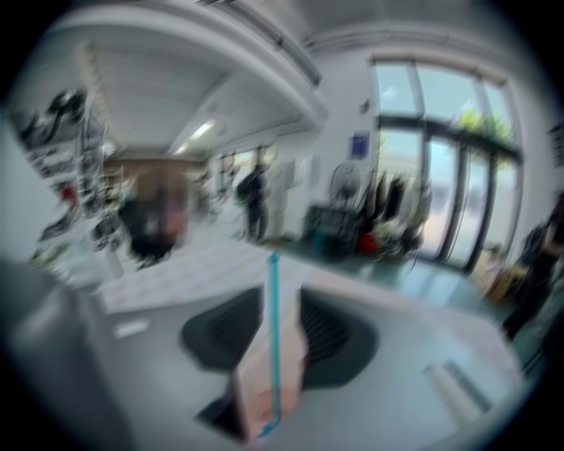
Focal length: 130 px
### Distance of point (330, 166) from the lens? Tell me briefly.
I'd say 8ft.

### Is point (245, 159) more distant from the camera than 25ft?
No

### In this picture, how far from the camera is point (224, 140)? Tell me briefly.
13ft from the camera.

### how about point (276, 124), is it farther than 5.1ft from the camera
Yes

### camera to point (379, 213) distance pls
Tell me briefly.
Roughly 7ft.

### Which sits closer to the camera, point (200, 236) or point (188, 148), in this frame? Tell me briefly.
Point (200, 236).

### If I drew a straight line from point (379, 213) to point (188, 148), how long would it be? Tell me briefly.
~21ft

